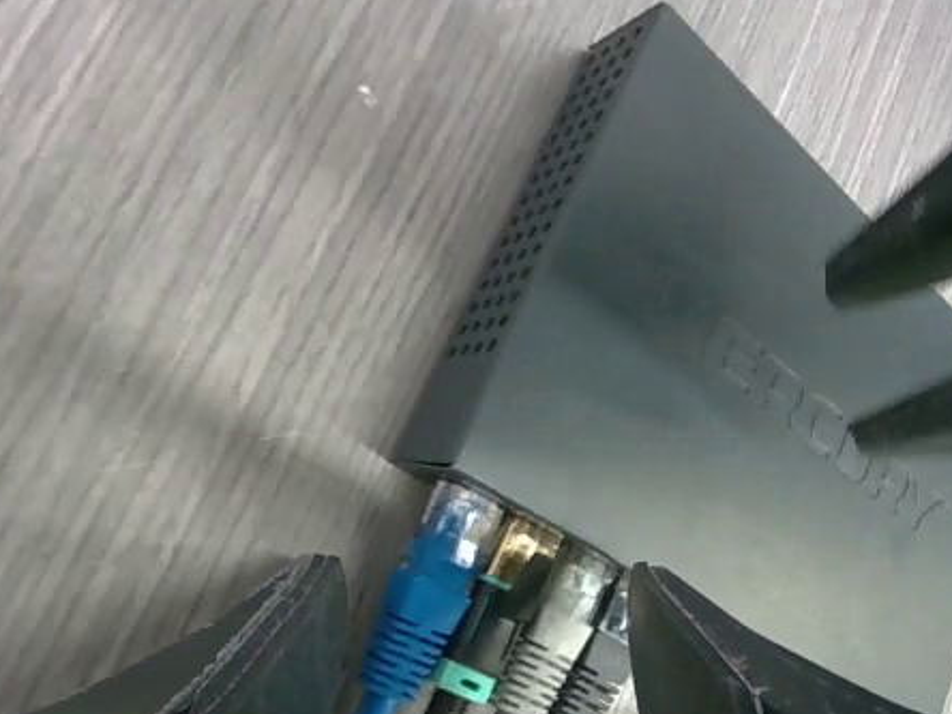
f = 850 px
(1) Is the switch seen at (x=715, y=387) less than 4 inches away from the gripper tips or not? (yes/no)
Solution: Yes.
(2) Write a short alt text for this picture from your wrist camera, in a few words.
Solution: Grey metal box with cables plugged in
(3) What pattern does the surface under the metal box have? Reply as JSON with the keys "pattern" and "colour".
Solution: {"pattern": "streaky wood-grain lines", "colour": "grey"}
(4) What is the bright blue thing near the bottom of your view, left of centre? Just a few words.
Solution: A blue network cable plug
